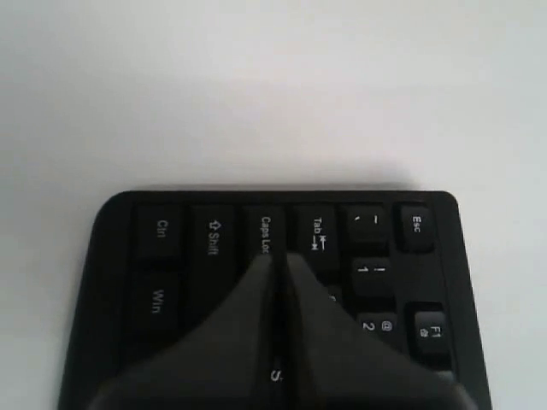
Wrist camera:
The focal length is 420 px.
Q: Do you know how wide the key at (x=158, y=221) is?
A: 16 mm.
